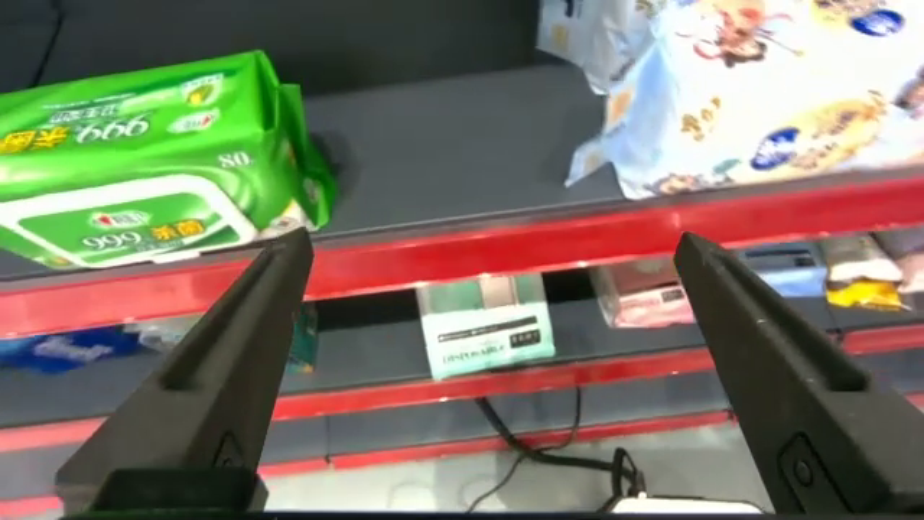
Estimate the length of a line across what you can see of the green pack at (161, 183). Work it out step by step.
Actual span ≈ 10.7 cm
Opposite edges: (143, 70), (174, 259)
Span in the image = √((174 - 143)² + (259 - 70)²) = 192 px
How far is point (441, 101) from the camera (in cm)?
36.7
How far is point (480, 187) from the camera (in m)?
0.325
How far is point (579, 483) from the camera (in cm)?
108.1
